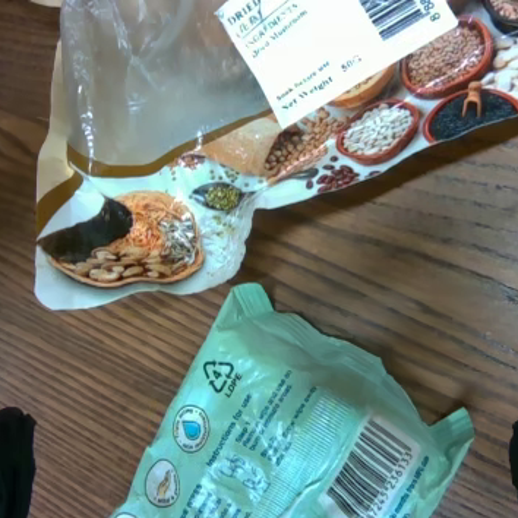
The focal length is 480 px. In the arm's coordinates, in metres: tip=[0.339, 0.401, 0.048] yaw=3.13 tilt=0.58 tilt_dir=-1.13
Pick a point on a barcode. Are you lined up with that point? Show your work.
Barcode: at (370, 474)
Spot straight below the gripper: (317, 402)
Gap right in the image ~ 0.014 m
Gap up in the image ~ -0.017 m
Image right, in the arm's axes = (cos(yaw), sin(yaw)) = (cos(3.13), sin(3.13)) = (-1.000, 0.012)
Image up, in the arm's axes = (-sin(yaw), cos(yaw)) = (-0.012, -1.000)
Move = gap right * image right + gap up * image up = 0.014 * (-1.000, 0.012) + (-0.017) * (-0.012, -1.000) = (-0.014, 0.017) m
Goal = tip + move = (0.339, 0.401) + (-0.014, 0.017) = (0.325, 0.418) m
Length of the move = sqrt((-0.014)**2 + 0.017**2) = 0.022 m
Lined up (within 0.02 m)? 0.022 >= 0.02, so no
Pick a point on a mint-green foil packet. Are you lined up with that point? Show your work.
Mint-green foil packet: at (296, 444)
Spot straight below the gripper: (317, 402)
Gap right in the image ~ -0.006 m
Gap up in the image ~ -0.011 m
Image right, in the arm's axes = (cos(yaw), sin(yaw)) = (cos(3.13), sin(3.13)) = (-1.000, 0.012)
Image up, in the arm's axes = (-sin(yaw), cos(yaw)) = (-0.012, -1.000)
Move = gap right * image right + gap up * image up = -0.006 * (-1.000, 0.012) + (-0.011) * (-0.012, -1.000) = (0.006, 0.011) m
Goal = tip + move = (0.339, 0.401) + (0.006, 0.011) = (0.345, 0.412) m
Length of the move = sqrt(0.006**2 + 0.011**2) = 0.013 m
Lined up (within 0.02 m)? 0.013 < 0.02, so yes
